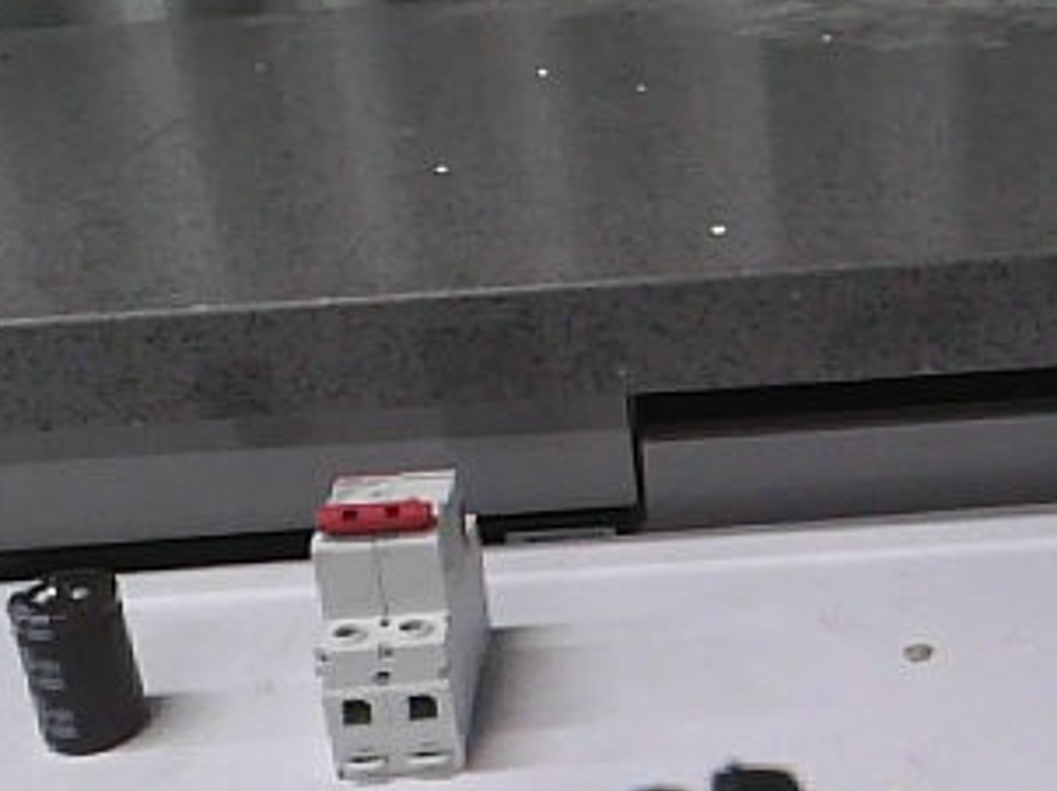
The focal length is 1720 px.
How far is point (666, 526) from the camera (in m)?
0.609
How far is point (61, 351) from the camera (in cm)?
55.3
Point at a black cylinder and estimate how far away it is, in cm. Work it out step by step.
Pixel: (75, 666)
Edges: (54, 572), (104, 750)
Apparent size = √((104 - 54)² + (750 - 572)²) = 185 px
Real size ≈ 5.4 cm
Depth = focal length · real size / apparent size = 1720 · 5.4 / 185 = 50.2 cm
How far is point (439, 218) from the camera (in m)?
0.627
